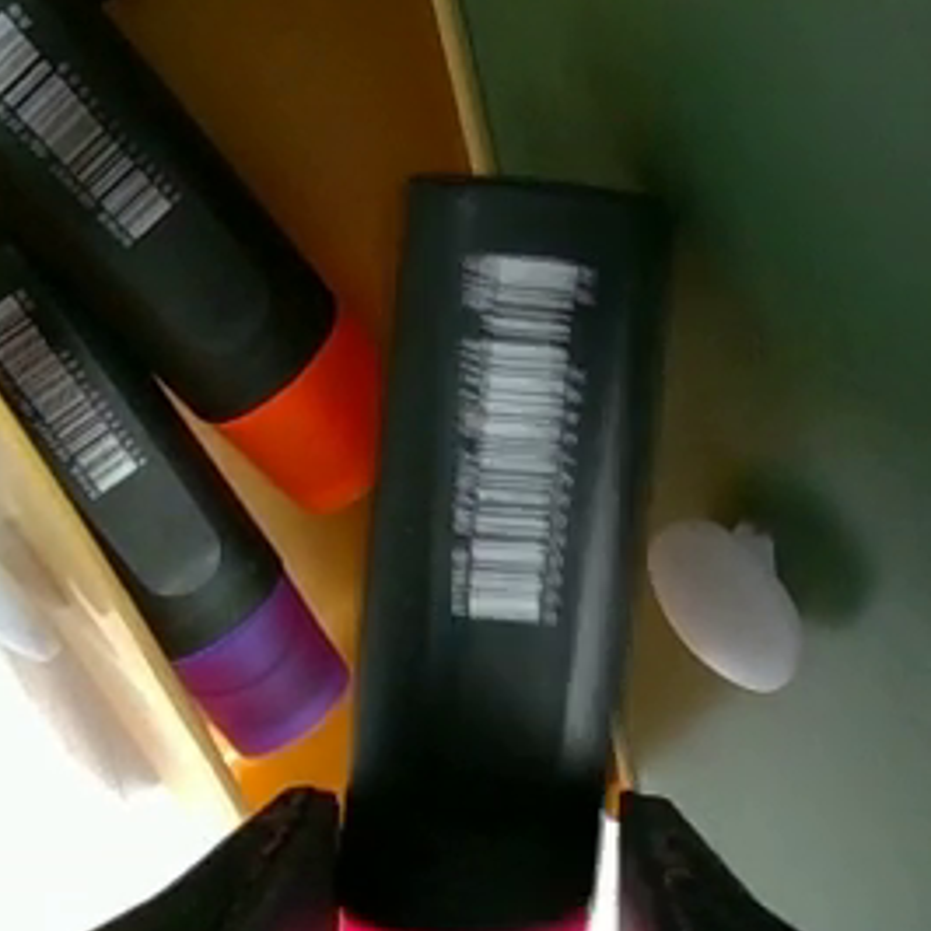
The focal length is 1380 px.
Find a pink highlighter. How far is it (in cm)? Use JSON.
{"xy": [530, 306], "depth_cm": 12.0}
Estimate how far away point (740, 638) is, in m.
0.146
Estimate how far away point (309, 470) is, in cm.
22.0
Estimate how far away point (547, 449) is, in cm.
12.4
